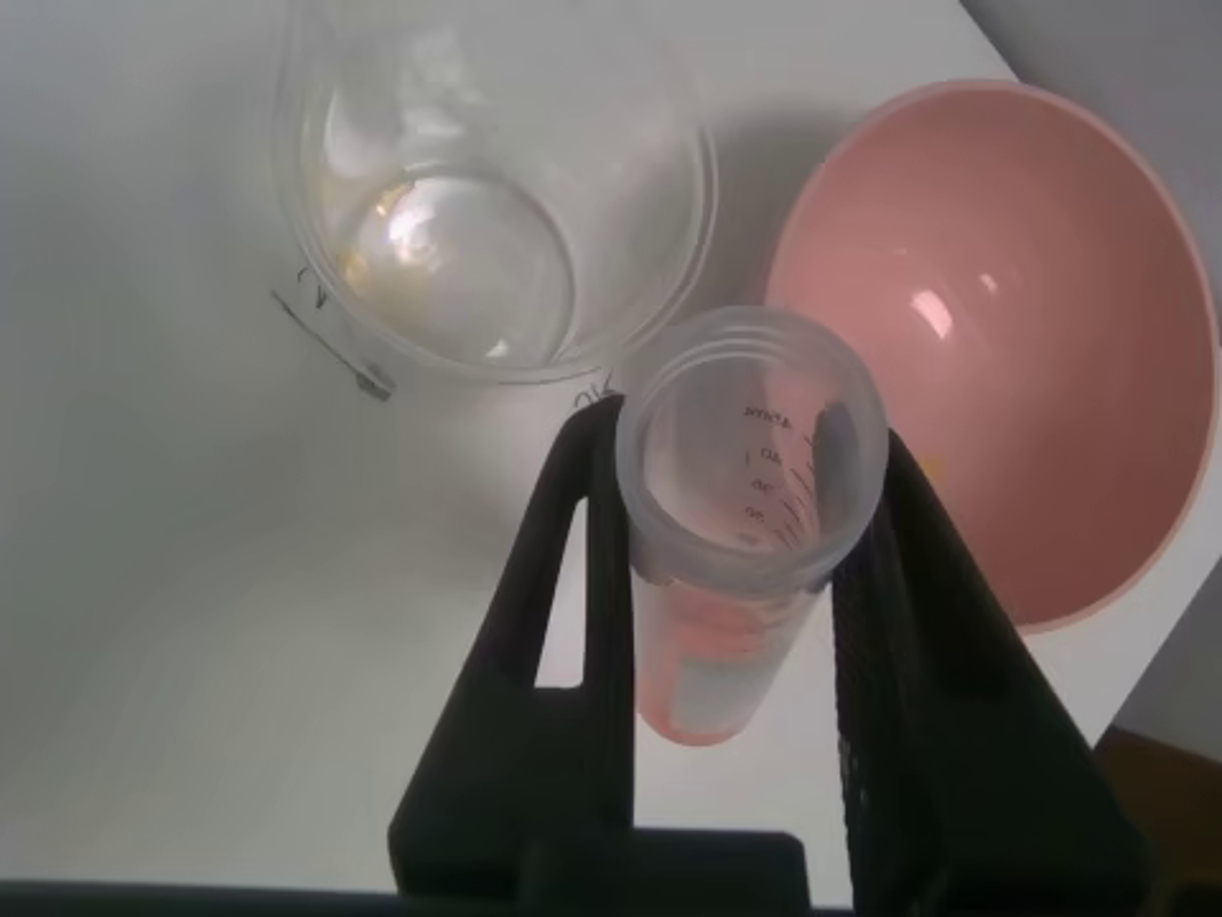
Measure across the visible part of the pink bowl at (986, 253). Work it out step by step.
Actual span ≈ 14.7 cm
Edges: (870, 118), (1178, 521)
Apparent span = √((1178 − 870)² + (521 − 118)²) = 507 px
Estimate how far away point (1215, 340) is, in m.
0.245
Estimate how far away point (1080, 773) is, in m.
0.071
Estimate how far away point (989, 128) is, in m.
0.235
